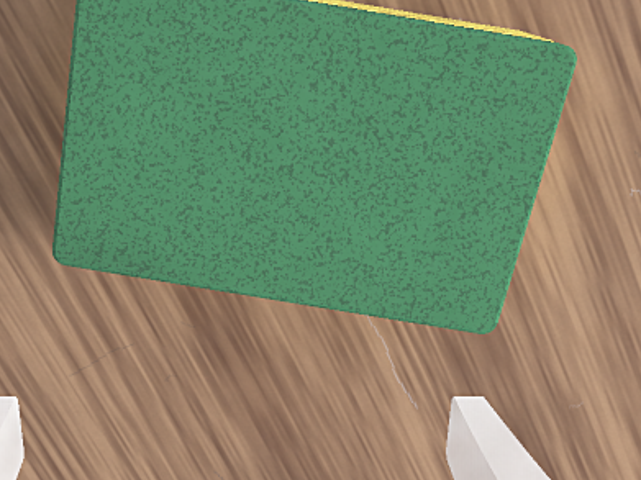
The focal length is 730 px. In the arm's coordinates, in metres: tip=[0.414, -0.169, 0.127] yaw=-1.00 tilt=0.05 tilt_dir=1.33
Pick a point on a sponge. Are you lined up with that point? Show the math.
Sponge: pixel (302, 146)
Going straight down, the gripper lands at: (243, 266)
Error right in the image ≈ 0.012 m
Error up in the image ≈ 0.040 m
Image right, in the arm's axes = (cos(yaw), sin(yaw)) = (cos(-1.00), sin(-1.00)) = (0.540, -0.841)
Image up, in the arm's axes = (-sin(yaw), cos(yaw)) = (0.841, 0.540)
Move = error right × image right + error up × image up = 0.012 × (0.540, -0.841) + 0.040 × (0.841, 0.540) = (0.040, 0.012) m
New position = tip + move = (0.414, -0.169) + (0.040, 0.012) = (0.454, -0.157) m
Distance to move = √(0.040² + 0.012²) = 0.042 m
Lined up (within 0.02 m)? 0.042 ≥ 0.02, so no
